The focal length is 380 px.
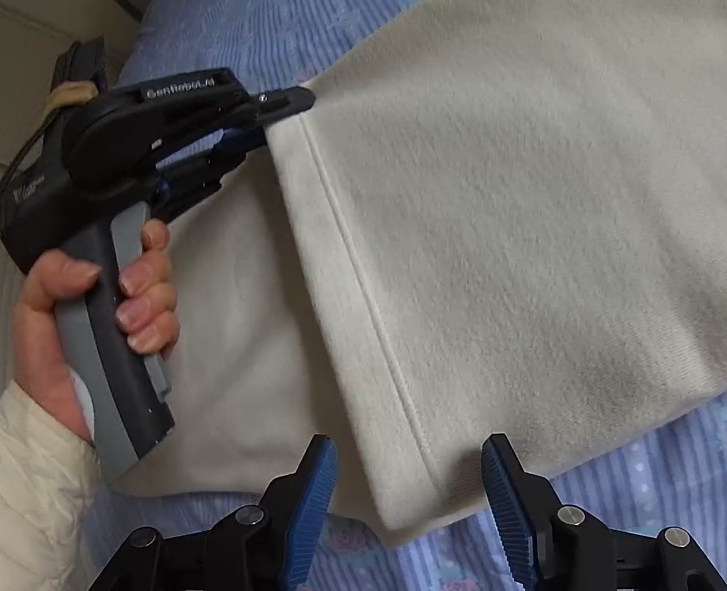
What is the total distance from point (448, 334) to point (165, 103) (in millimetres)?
155

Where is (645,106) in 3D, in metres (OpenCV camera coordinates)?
(0.113, -0.085, 0.111)

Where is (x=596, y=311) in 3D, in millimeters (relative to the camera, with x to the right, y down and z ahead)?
(76, 4, 108)

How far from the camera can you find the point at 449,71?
0.159 metres

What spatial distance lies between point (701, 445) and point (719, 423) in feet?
0.039

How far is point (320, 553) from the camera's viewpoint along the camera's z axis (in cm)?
16.7

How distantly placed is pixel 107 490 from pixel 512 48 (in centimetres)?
51.2

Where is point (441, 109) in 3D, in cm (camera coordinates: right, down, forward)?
(3.3, -8.6, 15.5)

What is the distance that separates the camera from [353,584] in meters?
0.154

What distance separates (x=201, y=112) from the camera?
0.507 feet

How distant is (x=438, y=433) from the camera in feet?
0.412

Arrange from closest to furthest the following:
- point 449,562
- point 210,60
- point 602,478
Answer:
point 602,478, point 449,562, point 210,60

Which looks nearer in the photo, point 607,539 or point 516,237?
point 607,539

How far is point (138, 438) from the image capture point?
135mm

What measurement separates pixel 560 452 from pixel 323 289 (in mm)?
111

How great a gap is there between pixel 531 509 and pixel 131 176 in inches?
7.93

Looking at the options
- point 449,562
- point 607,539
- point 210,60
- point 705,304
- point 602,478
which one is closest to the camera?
point 607,539

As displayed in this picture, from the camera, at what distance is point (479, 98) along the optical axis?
0.147 m

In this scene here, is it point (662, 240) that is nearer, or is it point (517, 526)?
point (517, 526)

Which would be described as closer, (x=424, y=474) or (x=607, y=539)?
(x=607, y=539)

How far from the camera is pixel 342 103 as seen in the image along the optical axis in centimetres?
19.1

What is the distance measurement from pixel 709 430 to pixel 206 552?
0.552ft

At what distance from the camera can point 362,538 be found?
0.513 feet
